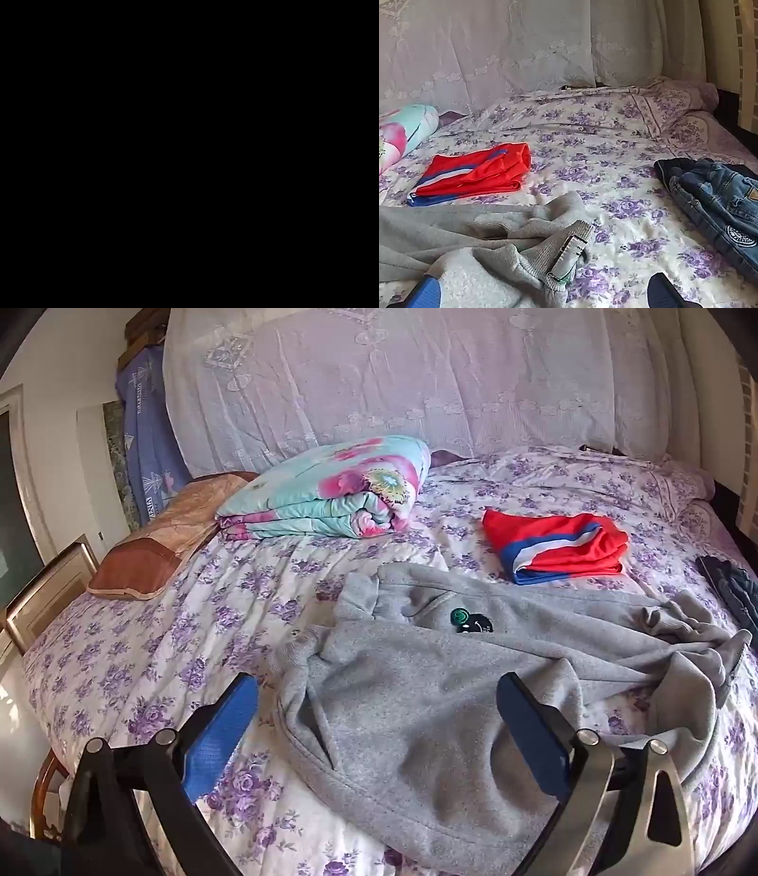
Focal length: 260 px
which one is more distant the point at (748, 168) or the point at (623, 205)

Of the point at (748, 168) and the point at (623, 205), the more distant from the viewpoint is the point at (748, 168).

What's the straight distance from the point at (517, 132) over to the point at (391, 149)?

The Euclidean distance from the point at (517, 132) to the point at (391, 149) measures 36.9 cm.

Distance of the point at (666, 11) relative to the point at (623, 205)?

Measured in 3D, the distance from the point at (623, 205) to the point at (666, 11) is 79.5 cm.

Kindly provide the distance between the point at (383, 122) and the point at (645, 242).

A string stretched from the point at (383, 122) to the point at (645, 242) would measure 81.1 cm.

